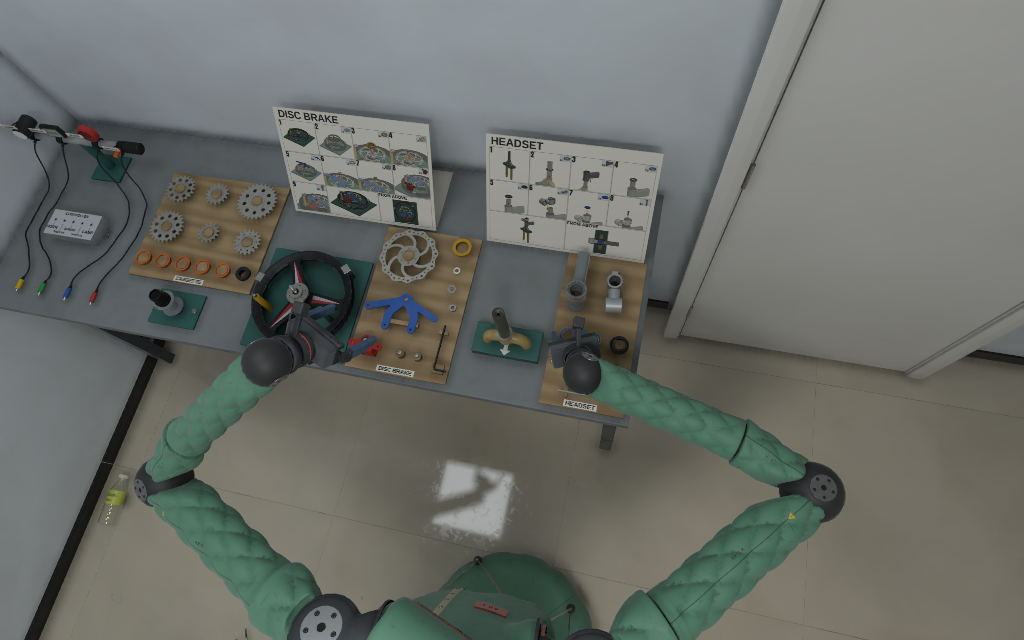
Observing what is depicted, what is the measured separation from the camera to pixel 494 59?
1369mm

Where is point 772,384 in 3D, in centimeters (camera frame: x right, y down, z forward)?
(93.6, 23.2, 225.4)

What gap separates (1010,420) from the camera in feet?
6.98

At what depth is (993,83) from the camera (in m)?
1.03

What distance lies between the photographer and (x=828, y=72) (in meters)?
1.08

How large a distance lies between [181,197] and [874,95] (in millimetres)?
1755

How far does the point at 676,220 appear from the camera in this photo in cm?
181.5

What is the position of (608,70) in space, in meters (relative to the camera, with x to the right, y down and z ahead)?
(0.204, -0.528, 1.327)

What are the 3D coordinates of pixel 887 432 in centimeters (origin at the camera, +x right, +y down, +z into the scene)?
(129.0, 38.6, 215.5)

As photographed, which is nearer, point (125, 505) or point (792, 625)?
point (792, 625)

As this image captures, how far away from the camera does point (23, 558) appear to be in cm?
208.9

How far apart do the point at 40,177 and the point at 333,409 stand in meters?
1.19

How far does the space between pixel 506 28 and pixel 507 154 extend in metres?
0.31

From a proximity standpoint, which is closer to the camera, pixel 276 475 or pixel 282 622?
pixel 282 622

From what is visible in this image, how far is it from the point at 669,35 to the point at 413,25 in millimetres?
531

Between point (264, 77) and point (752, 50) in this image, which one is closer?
point (752, 50)

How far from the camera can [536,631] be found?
3.585ft

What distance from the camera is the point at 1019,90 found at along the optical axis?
1028 millimetres

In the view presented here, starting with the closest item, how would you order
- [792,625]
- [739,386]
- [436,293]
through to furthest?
[436,293] < [792,625] < [739,386]

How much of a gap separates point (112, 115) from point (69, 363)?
0.85 m

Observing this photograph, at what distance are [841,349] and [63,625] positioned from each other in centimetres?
287.5

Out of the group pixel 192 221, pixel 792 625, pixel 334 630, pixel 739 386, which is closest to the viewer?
pixel 334 630

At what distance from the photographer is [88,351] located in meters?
2.21
